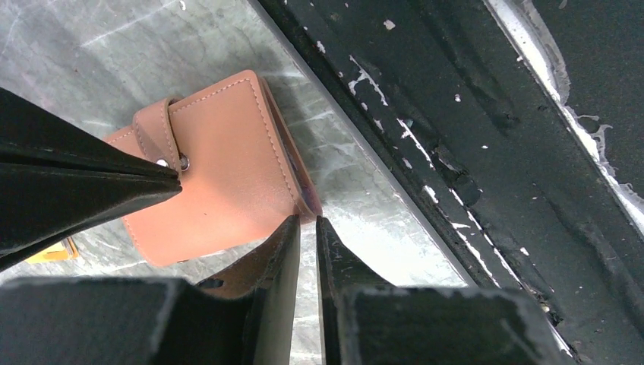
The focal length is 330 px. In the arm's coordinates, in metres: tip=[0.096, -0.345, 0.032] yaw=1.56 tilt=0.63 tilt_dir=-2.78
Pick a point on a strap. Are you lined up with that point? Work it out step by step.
Strap: pixel (153, 127)
Going straight down, the gripper lands at: (318, 208)
Gap right in the image ≈ -0.074 m
Gap up in the image ≈ 0.040 m
Image right, in the arm's axes = (cos(yaw), sin(yaw)) = (cos(1.56), sin(1.56)) = (0.011, 1.000)
Image up, in the arm's axes = (-sin(yaw), cos(yaw)) = (-1.000, 0.011)
Move = gap right × image right + gap up × image up = -0.074 × (0.011, 1.000) + 0.040 × (-1.000, 0.011) = (-0.041, -0.074) m
New position = tip + move = (0.096, -0.345) + (-0.041, -0.074) = (0.055, -0.419) m
Distance to move = √((-0.041)² + (-0.074)²) = 0.085 m
Lined up (within 0.02 m)? 0.085 ≥ 0.02, so no
